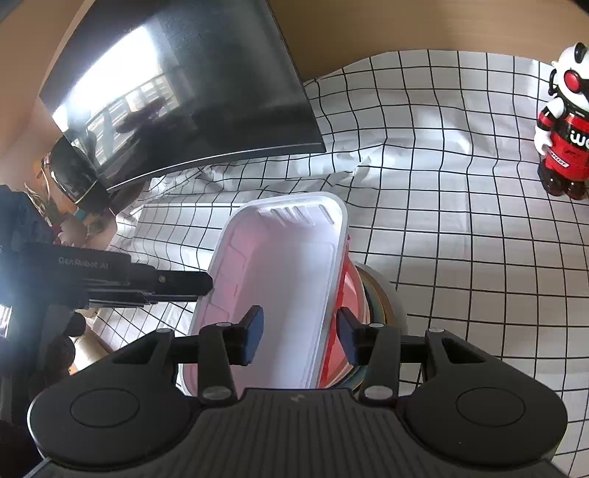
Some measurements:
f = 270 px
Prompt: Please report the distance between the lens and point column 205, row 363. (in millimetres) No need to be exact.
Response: 68

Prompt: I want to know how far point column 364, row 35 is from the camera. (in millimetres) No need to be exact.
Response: 320

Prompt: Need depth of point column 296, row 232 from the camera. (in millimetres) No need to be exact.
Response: 214

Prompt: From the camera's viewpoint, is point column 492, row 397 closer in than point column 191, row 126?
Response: Yep.

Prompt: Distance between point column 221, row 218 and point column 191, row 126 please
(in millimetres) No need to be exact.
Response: 176

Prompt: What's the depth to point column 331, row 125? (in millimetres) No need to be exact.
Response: 440

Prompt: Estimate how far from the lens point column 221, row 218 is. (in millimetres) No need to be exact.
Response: 456

